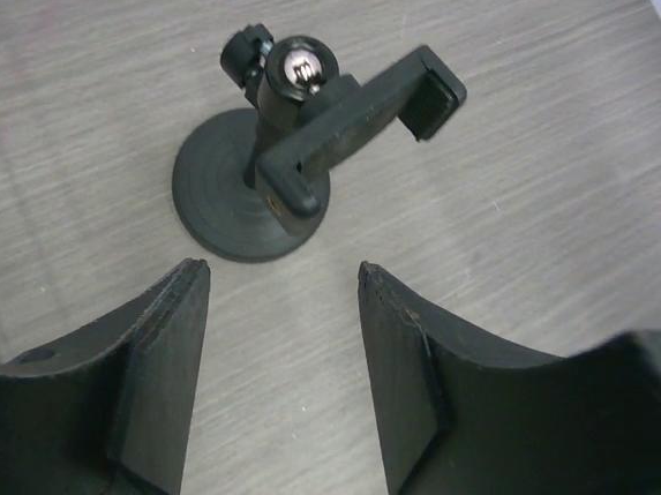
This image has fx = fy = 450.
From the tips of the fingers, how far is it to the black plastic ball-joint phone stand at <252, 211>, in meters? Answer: Around 0.163 meters, I'd say.
